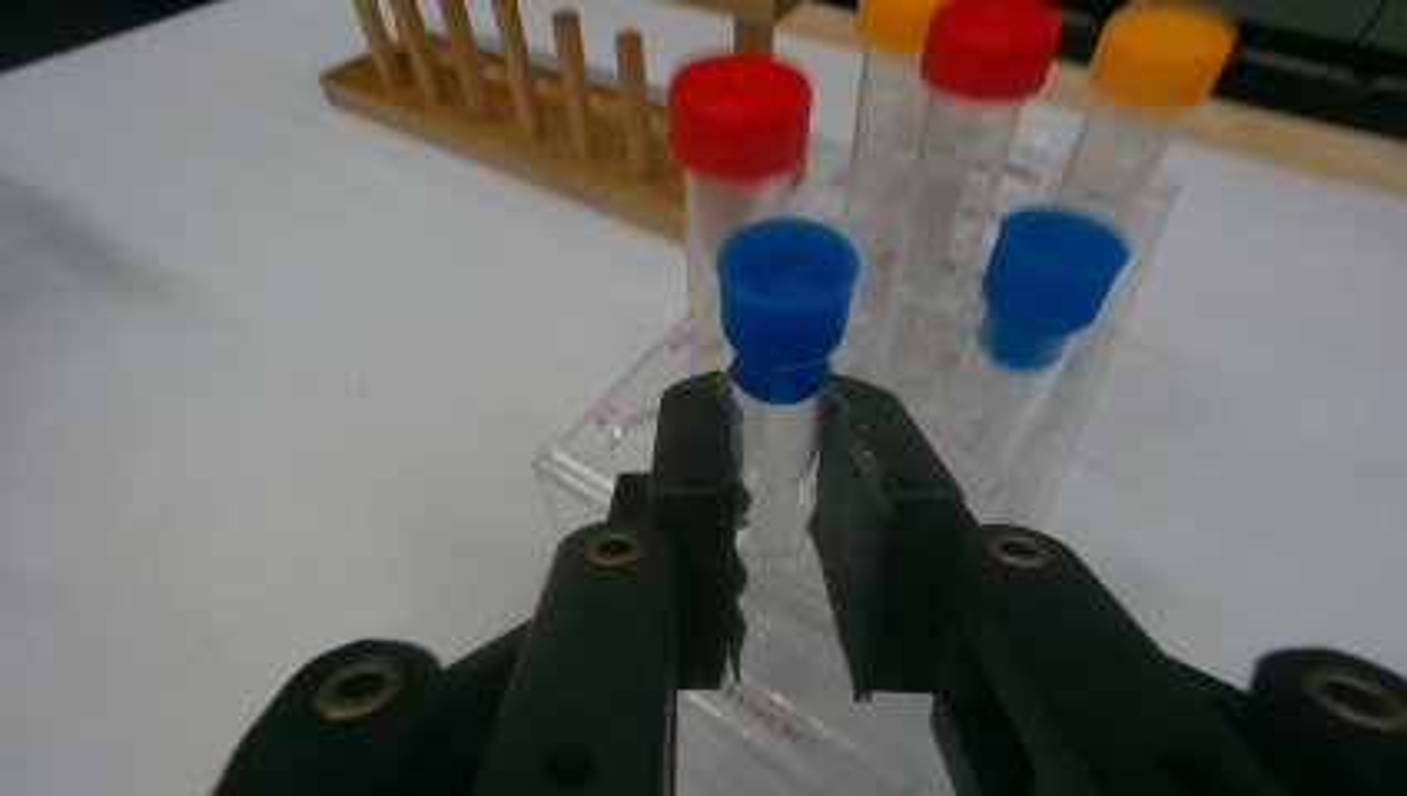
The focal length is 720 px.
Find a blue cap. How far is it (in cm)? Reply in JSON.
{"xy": [788, 263], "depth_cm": 7.1}
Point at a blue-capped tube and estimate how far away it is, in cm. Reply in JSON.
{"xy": [1063, 253], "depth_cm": 9.1}
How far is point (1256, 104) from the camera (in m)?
1.50
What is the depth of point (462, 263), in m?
0.28
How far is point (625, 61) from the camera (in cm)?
24.9
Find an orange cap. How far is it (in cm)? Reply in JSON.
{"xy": [1166, 41], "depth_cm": 12.4}
